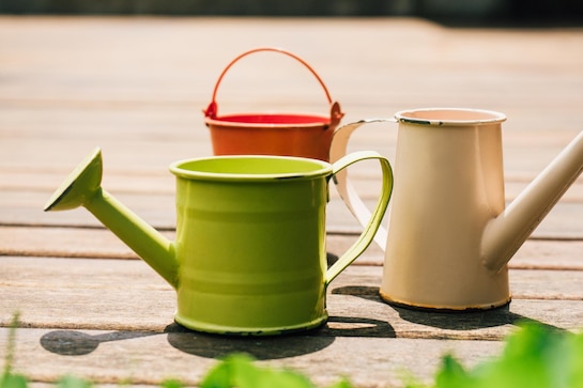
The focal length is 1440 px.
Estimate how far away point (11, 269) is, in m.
0.97
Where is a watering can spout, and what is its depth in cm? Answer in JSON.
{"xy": [542, 194], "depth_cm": 87.6}
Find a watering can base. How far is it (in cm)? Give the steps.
Position in the image: (248, 329)
Edges: (174, 320), (323, 324)
Size in pixels = √((323 − 174)² + (324 − 320)²) = 149 px
Physical size ≈ 8.6 cm
Depth = focal length × physical size / size in pixels = 1440 × 8.6 / 149 = 83.1 cm
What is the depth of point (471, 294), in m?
0.89
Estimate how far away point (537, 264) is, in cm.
101.3
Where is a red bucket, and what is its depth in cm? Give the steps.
Position in the image: (273, 126)
Edges: (204, 123), (335, 127)
Size in pixels = √((335 − 204)² + (127 − 123)²) = 131 px
Physical size ≈ 8.7 cm
Depth = focal length × physical size / size in pixels = 1440 × 8.7 / 131 = 95.6 cm
